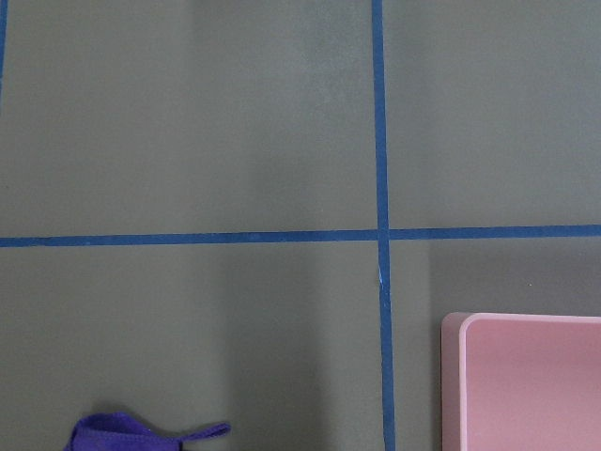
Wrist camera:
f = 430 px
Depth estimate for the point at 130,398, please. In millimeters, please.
Approx. 415 millimeters
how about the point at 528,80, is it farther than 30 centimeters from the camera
Yes
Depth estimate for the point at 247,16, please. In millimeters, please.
Approx. 440 millimeters
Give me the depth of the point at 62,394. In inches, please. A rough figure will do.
Approx. 17 inches
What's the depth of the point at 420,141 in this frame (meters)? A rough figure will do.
Approx. 0.41 meters
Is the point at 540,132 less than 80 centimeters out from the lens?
Yes
